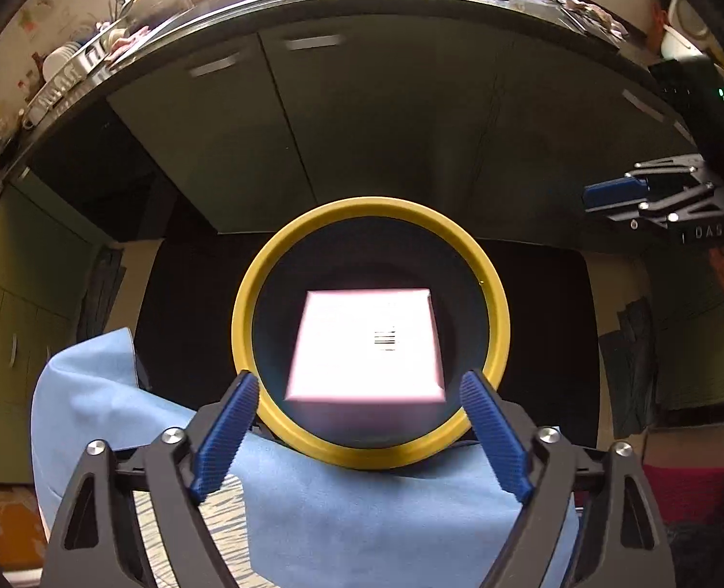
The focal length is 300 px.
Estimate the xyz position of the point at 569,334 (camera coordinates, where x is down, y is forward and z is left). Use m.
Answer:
(0.129, 0.803, -0.689)

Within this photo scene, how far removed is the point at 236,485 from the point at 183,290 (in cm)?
101.2

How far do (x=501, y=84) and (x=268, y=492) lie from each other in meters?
0.642

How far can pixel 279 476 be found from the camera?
164mm

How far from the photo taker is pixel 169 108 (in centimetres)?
44.6

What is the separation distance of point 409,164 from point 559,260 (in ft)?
2.190

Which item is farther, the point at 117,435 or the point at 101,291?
the point at 101,291

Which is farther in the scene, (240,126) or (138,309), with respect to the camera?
(138,309)

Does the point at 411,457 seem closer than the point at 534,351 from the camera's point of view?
Yes

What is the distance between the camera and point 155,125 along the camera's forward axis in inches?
18.91

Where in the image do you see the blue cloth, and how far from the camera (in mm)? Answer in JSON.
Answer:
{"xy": [359, 520], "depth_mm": 150}

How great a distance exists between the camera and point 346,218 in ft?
0.950

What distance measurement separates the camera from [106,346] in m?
0.218

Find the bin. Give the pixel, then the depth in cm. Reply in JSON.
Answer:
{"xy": [249, 318], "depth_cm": 26.0}

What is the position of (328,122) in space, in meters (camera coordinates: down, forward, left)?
(-0.351, 0.535, 0.068)

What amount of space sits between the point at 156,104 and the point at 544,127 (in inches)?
32.38

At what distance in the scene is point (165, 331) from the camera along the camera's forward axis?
0.929 meters

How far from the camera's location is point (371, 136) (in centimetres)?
56.8

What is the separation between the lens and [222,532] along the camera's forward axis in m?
0.146
